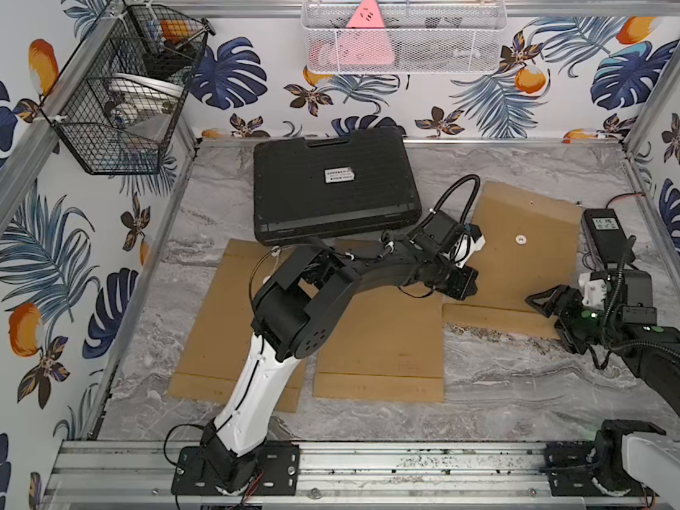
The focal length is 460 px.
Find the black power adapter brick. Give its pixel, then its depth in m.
(612, 244), 1.020 m
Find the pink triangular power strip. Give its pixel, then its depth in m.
(364, 41), 0.930 m
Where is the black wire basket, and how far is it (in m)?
(112, 106), 0.855 m
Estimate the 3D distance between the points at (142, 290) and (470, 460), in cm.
75.6
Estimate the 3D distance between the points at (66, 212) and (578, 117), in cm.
117.9
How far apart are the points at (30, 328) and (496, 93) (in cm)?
104.5
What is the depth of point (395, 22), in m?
0.961
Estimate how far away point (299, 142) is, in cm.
113.0
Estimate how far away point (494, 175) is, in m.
1.174
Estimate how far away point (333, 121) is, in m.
1.240
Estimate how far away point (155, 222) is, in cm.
112.2
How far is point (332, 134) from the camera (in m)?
1.281
